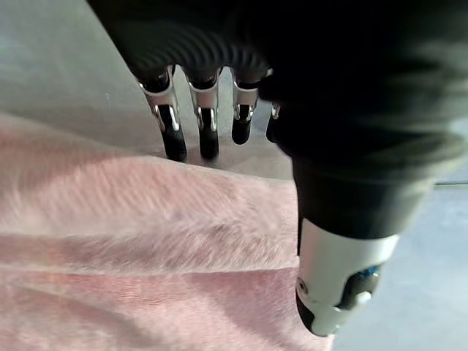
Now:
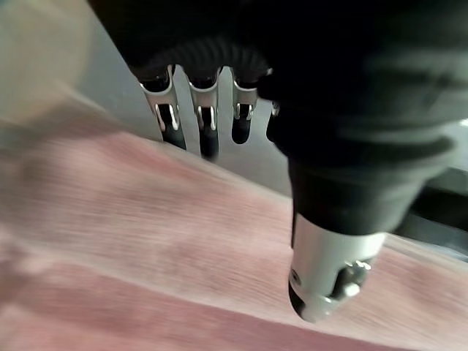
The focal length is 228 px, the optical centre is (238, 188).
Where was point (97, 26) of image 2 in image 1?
out of view
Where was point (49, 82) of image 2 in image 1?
out of view
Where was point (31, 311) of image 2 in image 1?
out of view
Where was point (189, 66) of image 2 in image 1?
on the gripper
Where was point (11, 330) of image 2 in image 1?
out of view
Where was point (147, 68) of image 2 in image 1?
on the gripper
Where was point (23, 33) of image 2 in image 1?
out of view
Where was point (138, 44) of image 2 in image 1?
on the gripper
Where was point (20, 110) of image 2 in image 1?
out of view
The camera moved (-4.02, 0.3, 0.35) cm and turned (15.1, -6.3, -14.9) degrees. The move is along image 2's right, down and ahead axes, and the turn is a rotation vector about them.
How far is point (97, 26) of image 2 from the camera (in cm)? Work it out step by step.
Match in image 1: out of view, so can't triangulate
Depth by eye ≈ 21.5 cm
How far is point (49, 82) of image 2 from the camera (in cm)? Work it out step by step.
Match in image 1: out of view, so can't triangulate
Depth by eye ≈ 20.6 cm
